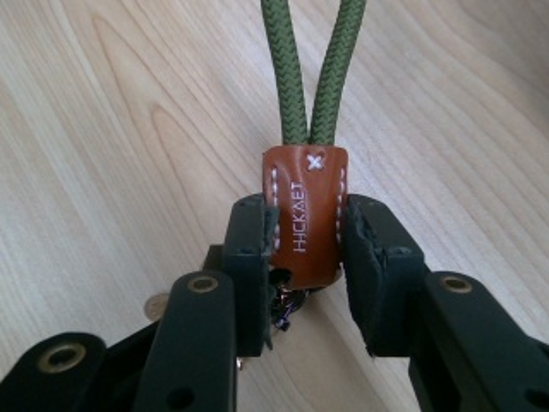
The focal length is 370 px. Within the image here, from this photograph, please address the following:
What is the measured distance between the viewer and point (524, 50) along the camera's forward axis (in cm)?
14.6

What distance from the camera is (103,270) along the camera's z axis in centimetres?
13.9

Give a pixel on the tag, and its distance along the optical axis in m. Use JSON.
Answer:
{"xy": [304, 213], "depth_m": 0.092}

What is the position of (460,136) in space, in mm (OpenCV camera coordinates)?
(71, -27, 141)

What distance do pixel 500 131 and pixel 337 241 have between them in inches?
3.61

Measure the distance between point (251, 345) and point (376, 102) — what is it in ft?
0.350

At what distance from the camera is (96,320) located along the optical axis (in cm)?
13.6

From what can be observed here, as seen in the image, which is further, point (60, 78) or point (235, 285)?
point (60, 78)

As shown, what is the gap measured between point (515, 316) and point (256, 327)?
10.4 cm

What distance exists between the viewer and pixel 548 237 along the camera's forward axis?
0.439ft

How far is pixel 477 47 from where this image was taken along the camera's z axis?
14.7cm

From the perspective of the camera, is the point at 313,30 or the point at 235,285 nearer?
the point at 235,285

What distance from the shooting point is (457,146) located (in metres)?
0.141

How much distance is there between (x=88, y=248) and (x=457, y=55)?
162 millimetres

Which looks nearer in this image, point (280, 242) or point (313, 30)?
point (280, 242)

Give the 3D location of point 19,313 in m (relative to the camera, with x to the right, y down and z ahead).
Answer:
(-0.094, 0.040, 0.137)

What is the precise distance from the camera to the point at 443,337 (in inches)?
2.40

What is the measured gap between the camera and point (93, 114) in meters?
0.149
